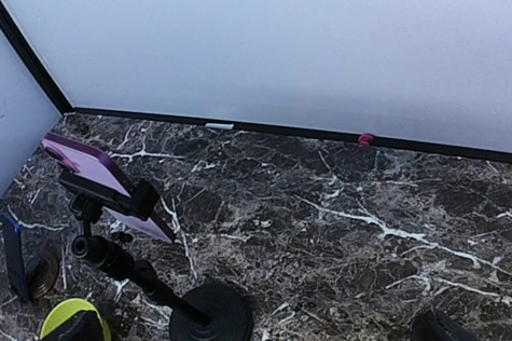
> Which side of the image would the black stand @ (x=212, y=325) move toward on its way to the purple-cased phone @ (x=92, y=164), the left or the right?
left
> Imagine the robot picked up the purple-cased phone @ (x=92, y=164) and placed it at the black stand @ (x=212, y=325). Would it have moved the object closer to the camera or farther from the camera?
farther
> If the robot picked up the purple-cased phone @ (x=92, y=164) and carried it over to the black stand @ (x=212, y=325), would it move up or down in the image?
down
